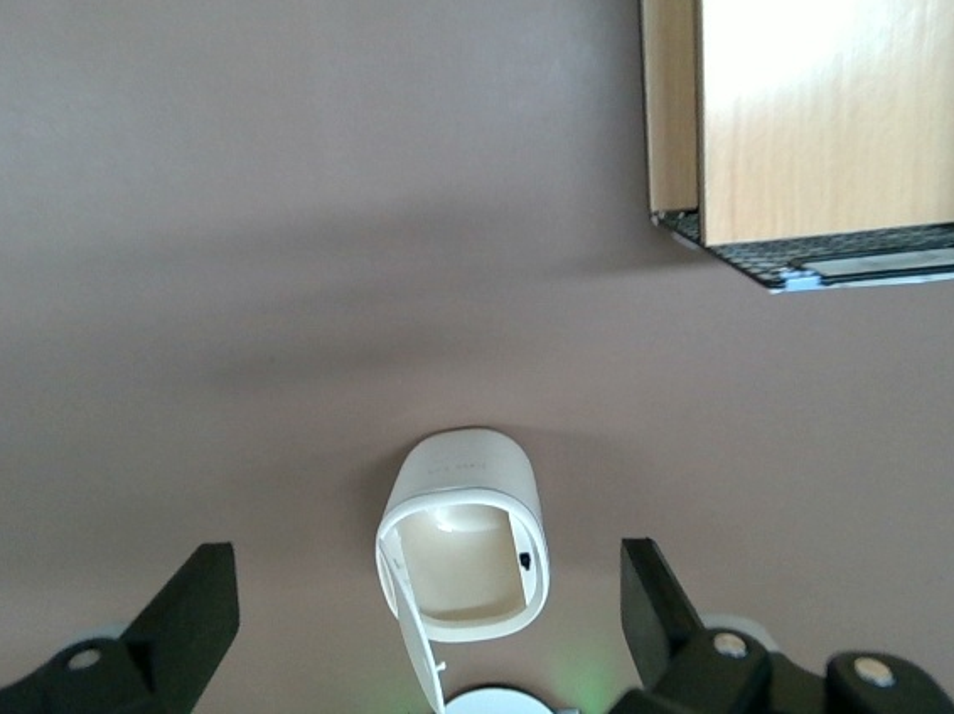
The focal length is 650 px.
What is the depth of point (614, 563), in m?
0.66
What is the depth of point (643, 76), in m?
0.53
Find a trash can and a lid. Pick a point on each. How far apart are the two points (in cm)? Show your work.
Trash can: pixel (432, 588), depth ≈ 53.9 cm
Lid: pixel (418, 645), depth ≈ 52.4 cm
Offset in the image plane ≈ 4.2 cm
Depth offset = 53.9 - 52.4 = 1.5 cm
Total distance = √(offset in the image plane² + depth offset²) = √(4.2² + 1.5²) = 4.5 cm
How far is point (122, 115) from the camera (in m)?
0.55
